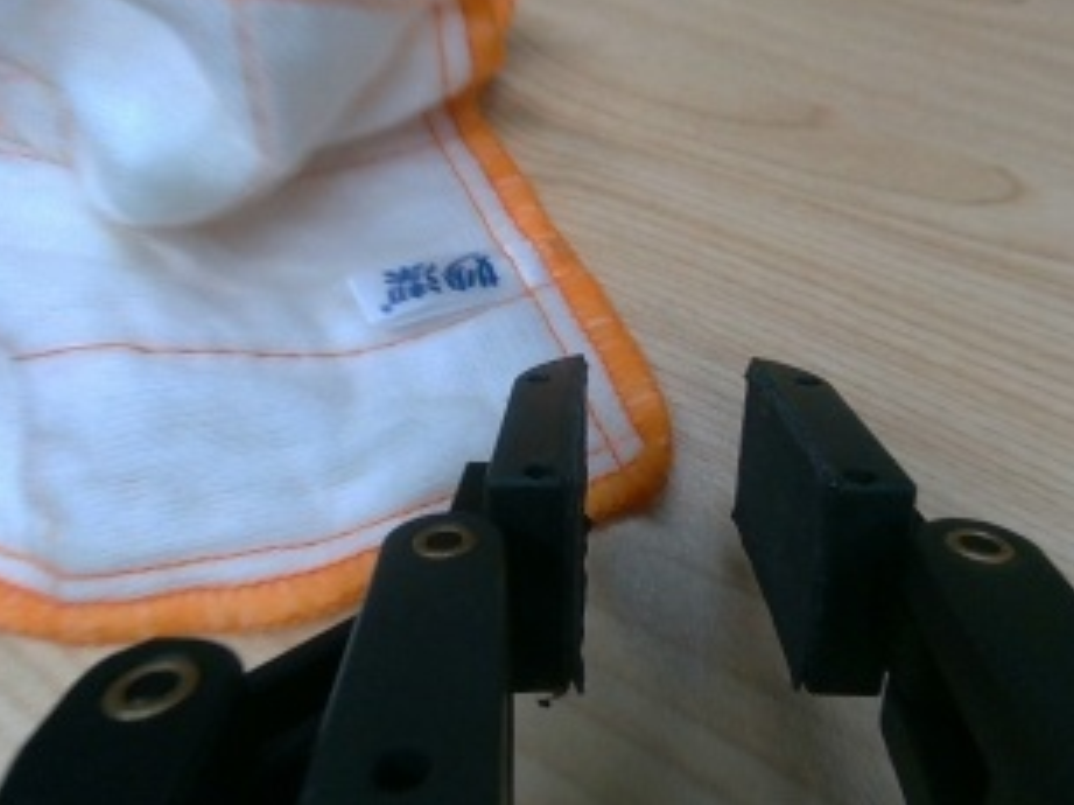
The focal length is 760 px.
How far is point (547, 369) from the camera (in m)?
0.097
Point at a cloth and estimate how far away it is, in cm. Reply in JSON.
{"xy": [218, 278], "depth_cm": 13.0}
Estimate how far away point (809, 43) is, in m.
0.176
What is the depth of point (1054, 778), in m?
0.046
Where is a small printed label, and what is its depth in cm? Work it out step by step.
Location: (428, 288)
Opposite edges: (362, 303), (501, 271)
Apparent size = √((501 - 362)² + (303 - 271)²) = 143 px
Actual size ≈ 2.6 cm
Depth = focal length × actual size / apparent size = 760 × 2.6 / 143 = 13.8 cm
